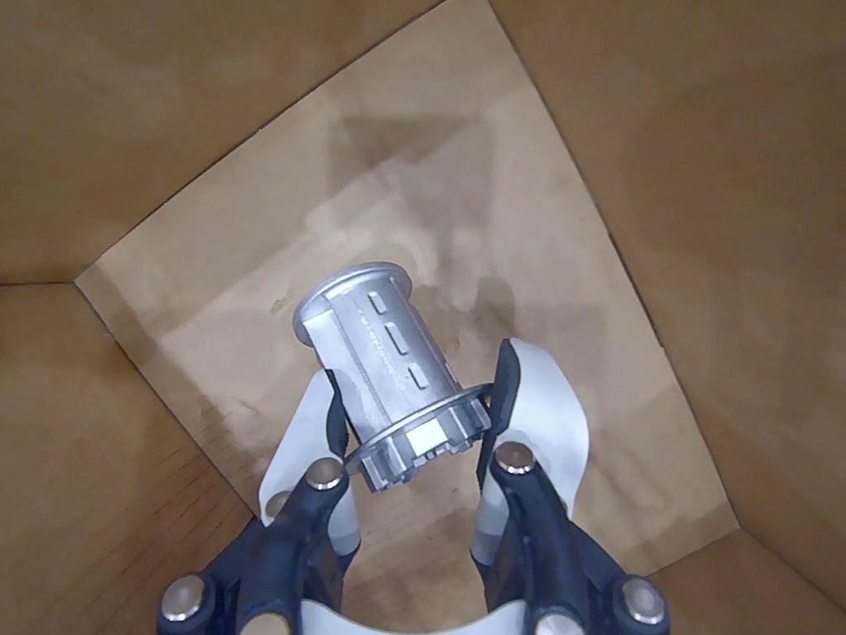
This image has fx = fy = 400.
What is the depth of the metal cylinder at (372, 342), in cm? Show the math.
Physical span ≈ 5.9 cm
Edges: (337, 274), (433, 457)
Apparent span = sqrt((433 - 337)^2 + (457 - 274)^2) = 207 px
Distance = focal length * physical span / apparent span = 400 * 5.9 / 207 = 11.4 cm
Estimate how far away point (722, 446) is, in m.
0.186
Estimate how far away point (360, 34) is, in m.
0.150
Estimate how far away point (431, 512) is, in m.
0.213
